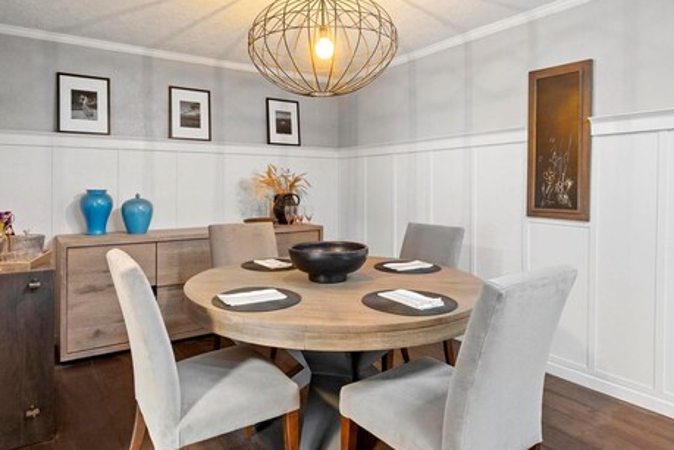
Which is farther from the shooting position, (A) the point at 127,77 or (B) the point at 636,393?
(A) the point at 127,77

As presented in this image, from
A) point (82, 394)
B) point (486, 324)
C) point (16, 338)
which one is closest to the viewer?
point (486, 324)

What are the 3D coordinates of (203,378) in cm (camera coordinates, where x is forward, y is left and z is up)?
(169, 52, -59)

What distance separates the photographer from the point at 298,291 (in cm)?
188

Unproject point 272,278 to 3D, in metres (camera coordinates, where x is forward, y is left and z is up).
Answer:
(2.13, 0.32, -0.26)

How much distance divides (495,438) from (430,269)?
1.06 meters

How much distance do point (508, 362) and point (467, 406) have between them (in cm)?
18

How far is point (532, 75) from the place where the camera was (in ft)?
9.58

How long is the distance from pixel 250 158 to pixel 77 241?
1.71 meters

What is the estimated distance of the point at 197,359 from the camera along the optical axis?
1.89m

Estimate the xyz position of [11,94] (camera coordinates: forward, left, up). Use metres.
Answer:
(2.93, 2.35, 0.94)

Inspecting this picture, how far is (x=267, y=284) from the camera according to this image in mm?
2011

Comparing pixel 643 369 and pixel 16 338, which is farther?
pixel 643 369

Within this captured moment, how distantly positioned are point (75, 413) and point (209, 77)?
2.78m

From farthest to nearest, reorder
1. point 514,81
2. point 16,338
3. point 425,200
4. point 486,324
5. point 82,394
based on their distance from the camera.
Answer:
point 425,200 > point 514,81 > point 82,394 > point 16,338 > point 486,324

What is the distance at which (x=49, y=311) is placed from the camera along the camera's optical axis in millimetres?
1994

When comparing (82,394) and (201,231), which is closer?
(82,394)

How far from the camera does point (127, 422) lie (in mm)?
2240

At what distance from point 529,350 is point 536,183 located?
6.01 feet

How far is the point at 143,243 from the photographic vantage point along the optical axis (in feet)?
10.1

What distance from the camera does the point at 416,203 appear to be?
3.82m

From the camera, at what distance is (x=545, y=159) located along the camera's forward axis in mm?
2898

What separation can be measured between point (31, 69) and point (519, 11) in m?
3.46
